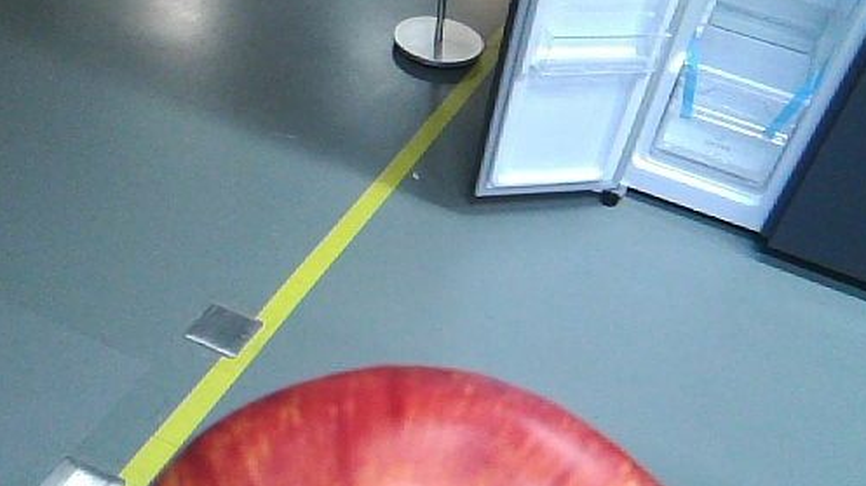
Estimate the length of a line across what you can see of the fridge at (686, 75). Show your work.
Real size ≈ 73.7 cm
Edge pixels: (504, 52), (835, 94)
Size in pixels = √((835 − 504)² + (94 − 52)²) = 334 px
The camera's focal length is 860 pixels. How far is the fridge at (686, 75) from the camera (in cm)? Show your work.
Depth = focal length × real size ÷ size in pixels = 860 × 73.7 ÷ 334 = 189.8 cm
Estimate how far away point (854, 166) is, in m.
1.875
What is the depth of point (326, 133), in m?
2.258
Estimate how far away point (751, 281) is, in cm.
203.4
